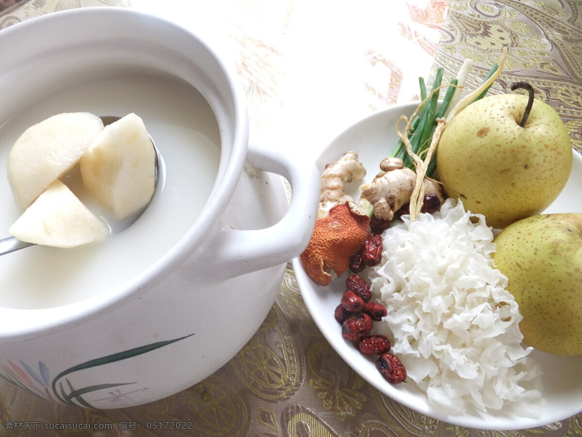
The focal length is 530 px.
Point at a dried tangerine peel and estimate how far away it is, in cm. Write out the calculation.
Location: (334, 242)
Opposite edges: (311, 278), (354, 212)
Size in the image = sqrt((354 - 311)**2 + (278 - 212)**2) = 79 px
True size ~ 5.1 cm
Depth = focal length * true size / size in the image = 530 * 5.1 / 79 = 34.2 cm
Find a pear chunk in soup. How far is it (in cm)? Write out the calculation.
Location: (121, 167)
Opposite edges: (116, 217), (124, 116)
Size in the image = sqrt((124 - 116)**2 + (217 - 116)**2) = 101 px
True size ~ 4.8 cm
Depth = focal length * true size / size in the image = 530 * 4.8 / 101 = 25.2 cm
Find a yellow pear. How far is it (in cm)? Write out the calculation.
Location: (505, 157)
Opposite edges: (440, 178), (569, 136)
Size in the image = sqrt((569 - 440)**2 + (178 - 136)**2) = 136 px
True size ~ 9.0 cm
Depth = focal length * true size / size in the image = 530 * 9.0 / 136 = 35.1 cm
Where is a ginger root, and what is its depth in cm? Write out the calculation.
Location: (395, 188)
Opposite edges: (361, 196), (435, 180)
Size in the image = sqrt((435 - 361)**2 + (196 - 180)**2) = 76 px
True size ~ 5.4 cm
Depth = focal length * true size / size in the image = 530 * 5.4 / 76 = 37.7 cm
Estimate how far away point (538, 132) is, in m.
0.337
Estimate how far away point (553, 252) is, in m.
0.312
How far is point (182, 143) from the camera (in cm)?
27.9
